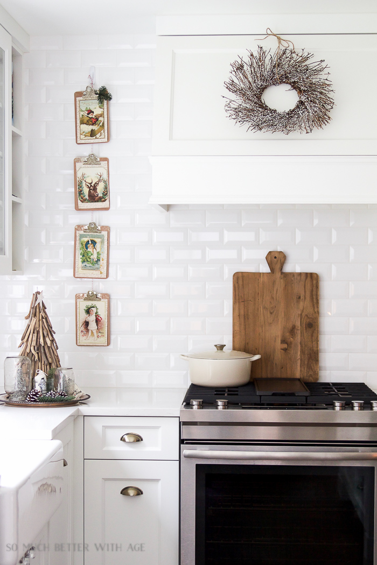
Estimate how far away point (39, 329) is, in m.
2.021
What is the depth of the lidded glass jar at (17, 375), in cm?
195.3
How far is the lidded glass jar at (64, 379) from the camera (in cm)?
195.4
